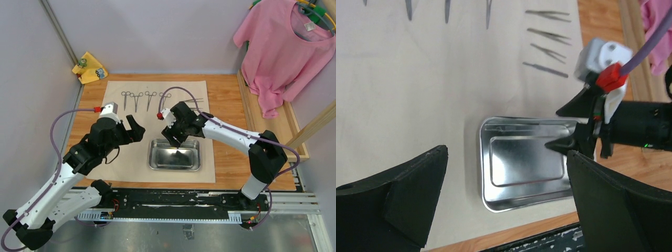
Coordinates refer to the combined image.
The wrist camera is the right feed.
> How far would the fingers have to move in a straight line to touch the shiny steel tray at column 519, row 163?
264 mm
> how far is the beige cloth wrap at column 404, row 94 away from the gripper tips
258 mm
